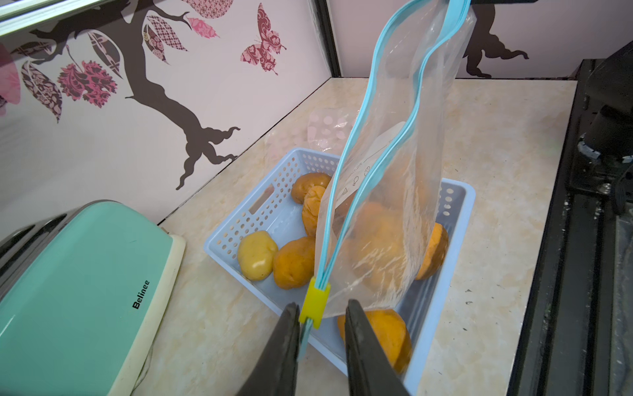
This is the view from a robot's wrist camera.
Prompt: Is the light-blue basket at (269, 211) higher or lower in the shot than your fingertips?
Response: Higher.

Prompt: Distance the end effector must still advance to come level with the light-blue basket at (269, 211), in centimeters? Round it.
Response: About 32 cm.

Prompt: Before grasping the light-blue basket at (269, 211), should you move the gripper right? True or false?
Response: False.

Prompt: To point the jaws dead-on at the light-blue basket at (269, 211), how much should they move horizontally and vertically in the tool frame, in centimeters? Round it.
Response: Left 10 cm and down 15 cm.

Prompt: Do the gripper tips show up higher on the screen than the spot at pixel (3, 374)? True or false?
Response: True.

